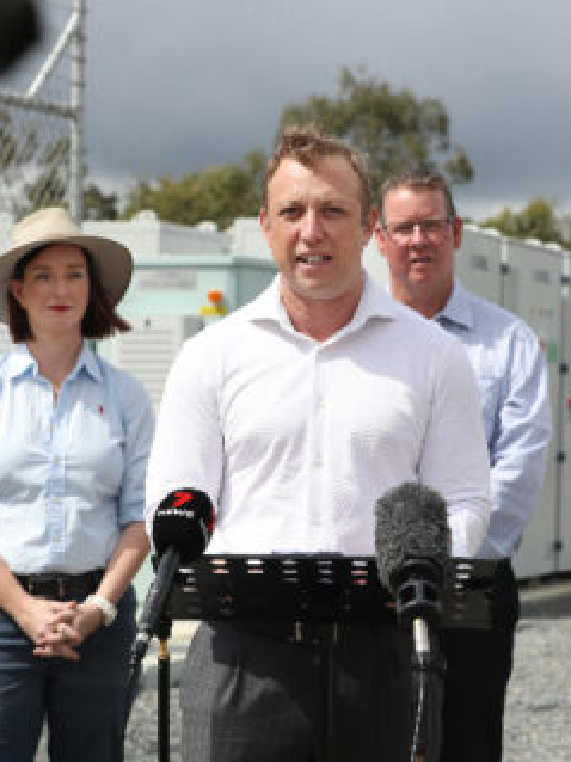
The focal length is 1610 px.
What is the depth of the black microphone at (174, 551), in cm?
256.8
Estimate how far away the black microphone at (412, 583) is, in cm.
240.0
